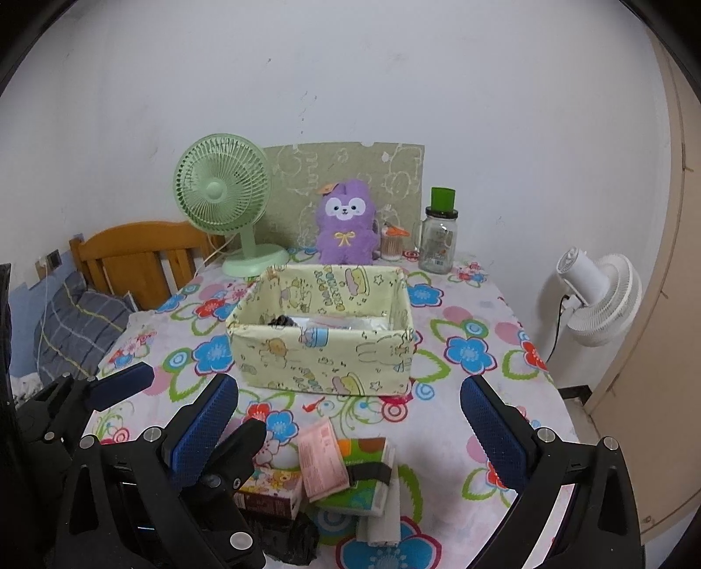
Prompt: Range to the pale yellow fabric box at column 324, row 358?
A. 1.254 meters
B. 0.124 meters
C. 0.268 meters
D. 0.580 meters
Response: C

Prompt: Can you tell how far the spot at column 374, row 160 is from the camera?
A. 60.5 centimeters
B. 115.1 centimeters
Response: A

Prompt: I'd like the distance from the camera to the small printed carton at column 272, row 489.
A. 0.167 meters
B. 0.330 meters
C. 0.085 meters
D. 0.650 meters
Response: A

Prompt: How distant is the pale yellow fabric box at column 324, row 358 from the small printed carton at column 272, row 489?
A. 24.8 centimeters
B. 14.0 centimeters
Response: B

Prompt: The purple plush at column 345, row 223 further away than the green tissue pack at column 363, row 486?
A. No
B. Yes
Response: B

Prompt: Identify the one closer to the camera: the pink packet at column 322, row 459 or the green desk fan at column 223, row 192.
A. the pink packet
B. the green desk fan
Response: A

